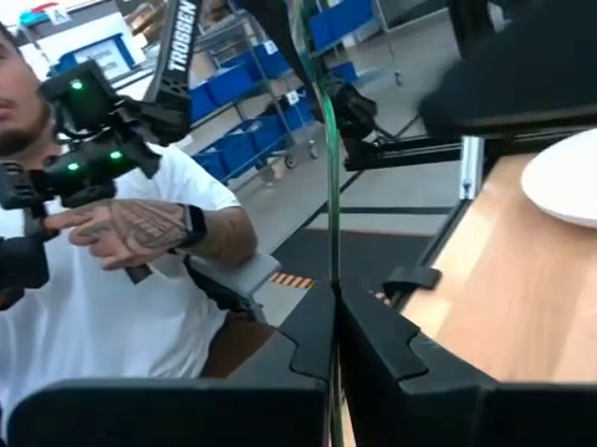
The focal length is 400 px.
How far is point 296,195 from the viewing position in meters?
3.364

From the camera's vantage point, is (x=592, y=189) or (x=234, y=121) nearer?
(x=592, y=189)

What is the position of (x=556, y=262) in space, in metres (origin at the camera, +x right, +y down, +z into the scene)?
(0.233, 0.035, 0.361)

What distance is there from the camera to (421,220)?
221.4 centimetres

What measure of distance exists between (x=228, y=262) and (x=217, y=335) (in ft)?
0.567

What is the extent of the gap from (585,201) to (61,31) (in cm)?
285.0

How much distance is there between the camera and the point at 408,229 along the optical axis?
7.164ft

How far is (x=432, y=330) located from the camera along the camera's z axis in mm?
359

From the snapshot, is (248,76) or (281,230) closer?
(281,230)

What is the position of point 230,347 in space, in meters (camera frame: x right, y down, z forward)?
(-0.126, 0.230, 0.748)

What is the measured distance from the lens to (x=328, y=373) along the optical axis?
62 mm

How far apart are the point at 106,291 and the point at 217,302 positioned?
0.823 ft

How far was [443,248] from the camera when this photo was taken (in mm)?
452

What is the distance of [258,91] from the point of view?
3.859 meters

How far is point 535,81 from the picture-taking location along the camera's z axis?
0.075 m

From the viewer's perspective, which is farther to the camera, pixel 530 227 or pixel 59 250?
pixel 59 250

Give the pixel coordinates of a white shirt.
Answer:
(121, 286)

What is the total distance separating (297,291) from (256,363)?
210.2cm
